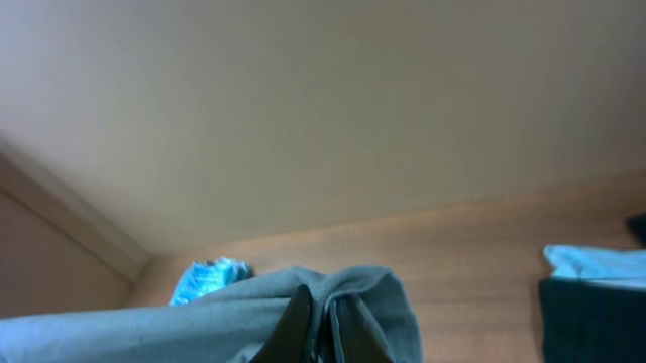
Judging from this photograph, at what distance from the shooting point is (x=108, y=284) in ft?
3.257

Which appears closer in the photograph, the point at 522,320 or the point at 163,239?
the point at 522,320

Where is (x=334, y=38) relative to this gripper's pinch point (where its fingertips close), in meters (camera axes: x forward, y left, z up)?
(0.420, -0.023, 0.259)

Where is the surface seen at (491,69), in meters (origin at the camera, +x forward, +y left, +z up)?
(0.510, -0.268, 0.175)

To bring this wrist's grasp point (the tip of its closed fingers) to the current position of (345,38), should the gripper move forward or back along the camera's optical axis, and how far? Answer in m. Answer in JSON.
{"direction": "forward", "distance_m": 0.418}

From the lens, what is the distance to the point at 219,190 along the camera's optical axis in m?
0.820

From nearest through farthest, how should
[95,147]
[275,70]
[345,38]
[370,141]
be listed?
[345,38] < [275,70] < [370,141] < [95,147]

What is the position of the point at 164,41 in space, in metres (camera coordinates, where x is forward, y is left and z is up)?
(0.563, 0.270, 0.241)

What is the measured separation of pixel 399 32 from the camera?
494 mm

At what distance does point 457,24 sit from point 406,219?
424mm

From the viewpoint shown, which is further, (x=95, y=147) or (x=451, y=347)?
(x=95, y=147)

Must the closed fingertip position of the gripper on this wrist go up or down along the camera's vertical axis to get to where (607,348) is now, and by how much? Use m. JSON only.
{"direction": "down", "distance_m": 0.187}

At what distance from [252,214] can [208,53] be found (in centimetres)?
43.2

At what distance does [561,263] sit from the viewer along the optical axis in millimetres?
527

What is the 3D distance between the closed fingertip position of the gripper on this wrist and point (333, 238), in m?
0.728

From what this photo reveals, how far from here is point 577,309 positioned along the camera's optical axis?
0.472m

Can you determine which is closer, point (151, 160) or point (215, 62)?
point (215, 62)

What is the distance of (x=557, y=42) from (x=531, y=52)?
33mm

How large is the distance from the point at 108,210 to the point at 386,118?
0.857 m

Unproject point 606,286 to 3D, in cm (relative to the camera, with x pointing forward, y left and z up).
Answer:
(47.9, -42.3, -15.7)

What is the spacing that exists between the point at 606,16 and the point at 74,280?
1.284 m

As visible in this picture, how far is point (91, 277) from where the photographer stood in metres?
0.955

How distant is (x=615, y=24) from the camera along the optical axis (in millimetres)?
444

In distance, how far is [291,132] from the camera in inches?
25.96

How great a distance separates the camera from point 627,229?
537 mm

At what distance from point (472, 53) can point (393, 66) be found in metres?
0.120

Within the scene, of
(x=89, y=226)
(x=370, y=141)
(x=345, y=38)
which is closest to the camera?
(x=345, y=38)
